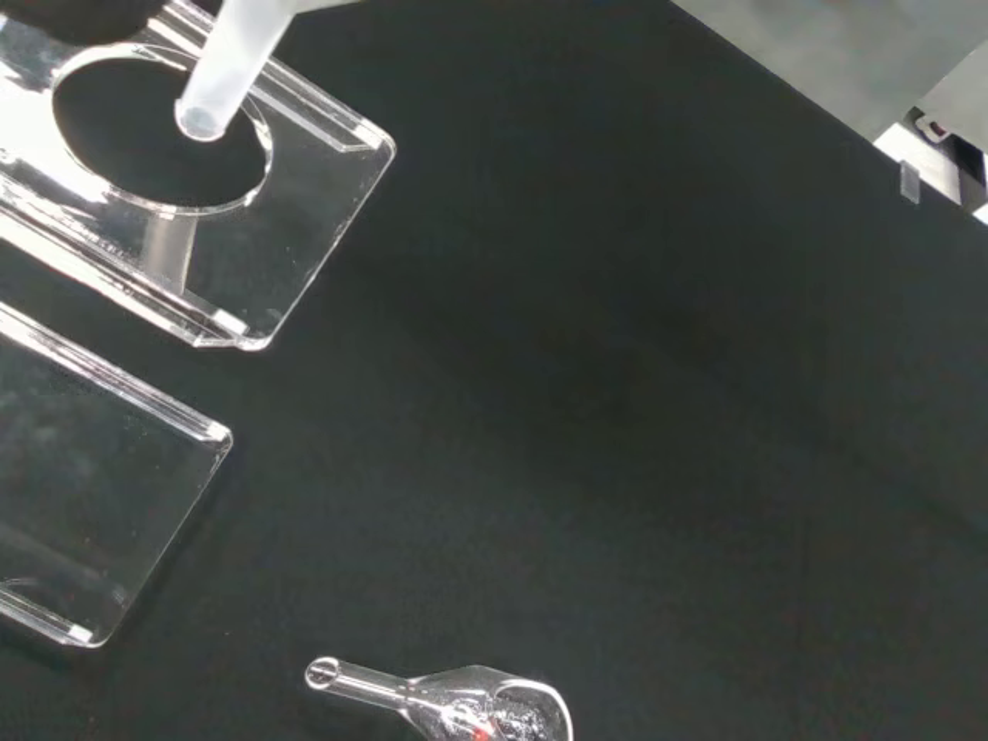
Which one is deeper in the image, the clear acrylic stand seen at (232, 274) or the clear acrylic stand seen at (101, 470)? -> the clear acrylic stand seen at (101, 470)
